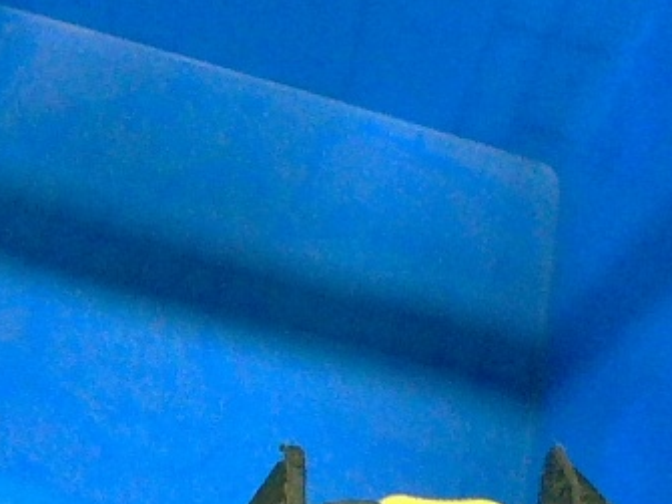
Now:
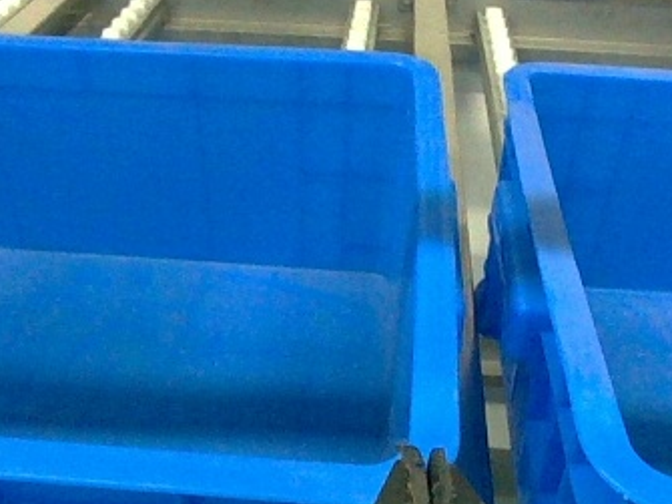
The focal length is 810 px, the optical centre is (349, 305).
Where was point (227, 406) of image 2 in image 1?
[345, 309]
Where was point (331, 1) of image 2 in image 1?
out of view
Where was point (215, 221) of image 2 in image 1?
[362, 56]
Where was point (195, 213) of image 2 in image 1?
[339, 40]
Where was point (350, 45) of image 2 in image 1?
out of view
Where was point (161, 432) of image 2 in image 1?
[261, 328]
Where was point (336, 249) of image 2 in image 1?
[504, 124]
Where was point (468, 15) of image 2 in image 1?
out of view
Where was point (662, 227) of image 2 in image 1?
out of view
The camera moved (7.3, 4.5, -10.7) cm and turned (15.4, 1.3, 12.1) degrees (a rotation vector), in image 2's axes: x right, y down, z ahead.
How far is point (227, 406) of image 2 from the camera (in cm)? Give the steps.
Same point in image 1: (345, 309)
Lens distortion: small
Without the rotation = (345, 309) rotated by (-15.4, -1.3, -12.1) degrees = (351, 534)
Parallax in y = 534 − 406 = 128 px
Pixels from centre = 534 − 305 = 229 px
Depth = (focal length × move down − pixels from centre × move ahead) ÷ parallax = (810 × 4.5 − 229 × (-10.7)) ÷ 128 = (3645 − (-2450.3)) ÷ 128 = 6095.3 ÷ 128 = 47.6 cm
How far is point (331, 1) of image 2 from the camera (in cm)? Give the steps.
Same point in image 1: out of view, so can't triangulate
Depth by eye ≈ 107.3 cm
